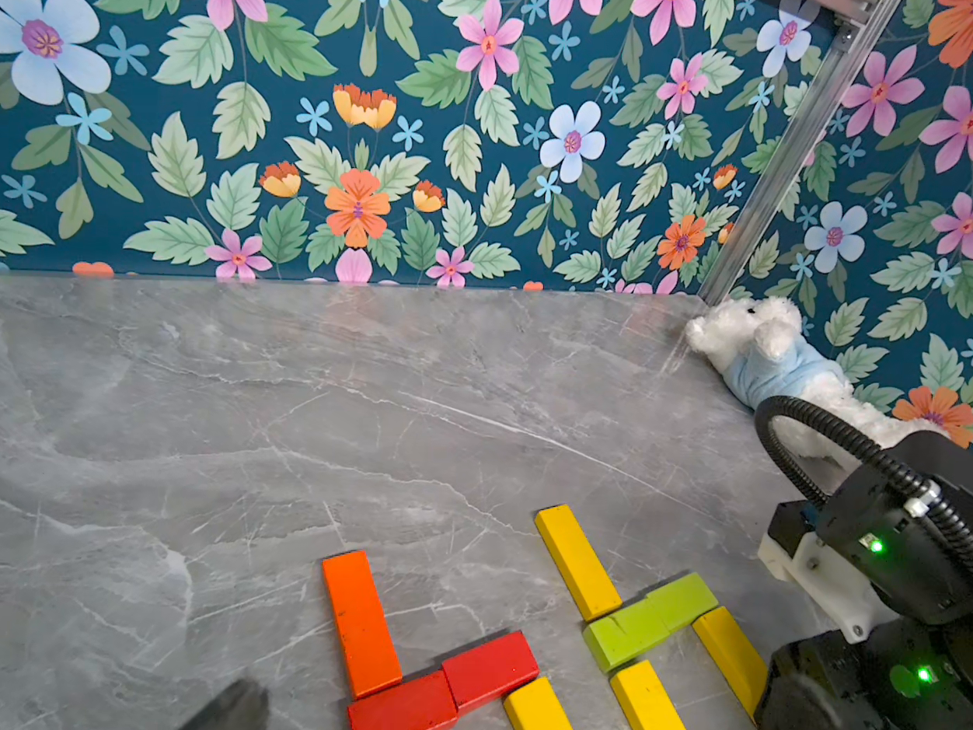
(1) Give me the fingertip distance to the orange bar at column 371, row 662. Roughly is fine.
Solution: About 26 cm
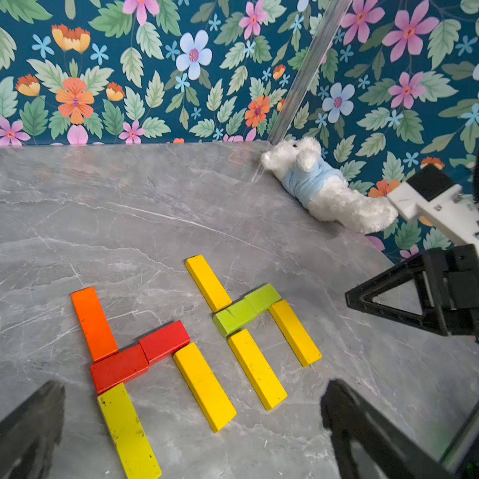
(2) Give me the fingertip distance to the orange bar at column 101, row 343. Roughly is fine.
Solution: About 25 cm
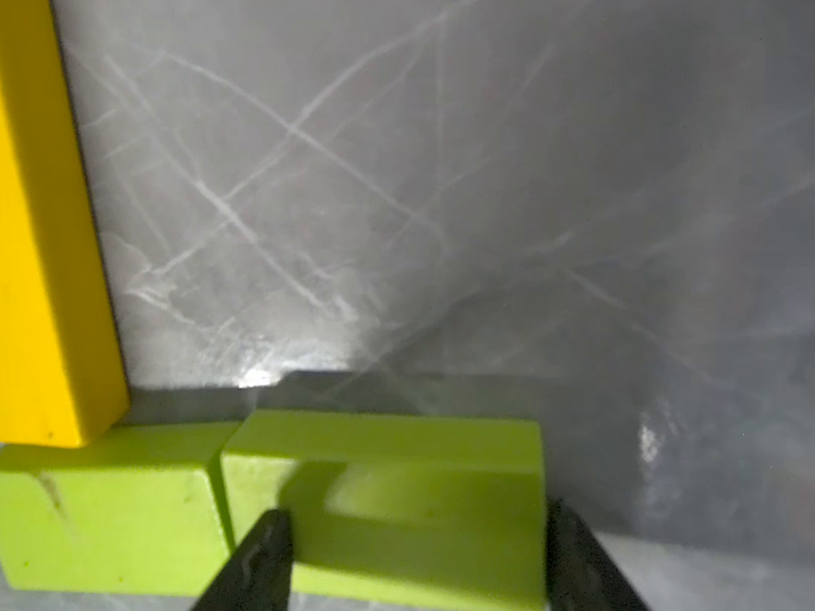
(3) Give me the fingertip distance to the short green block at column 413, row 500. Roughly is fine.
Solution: About 1 cm
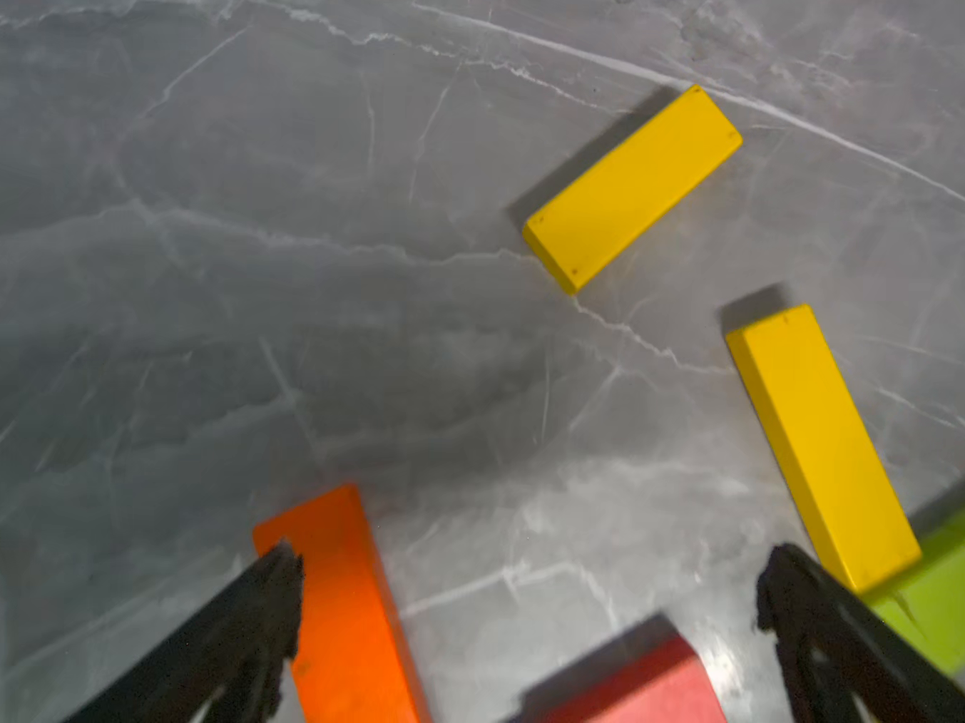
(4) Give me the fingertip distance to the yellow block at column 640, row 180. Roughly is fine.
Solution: About 13 cm
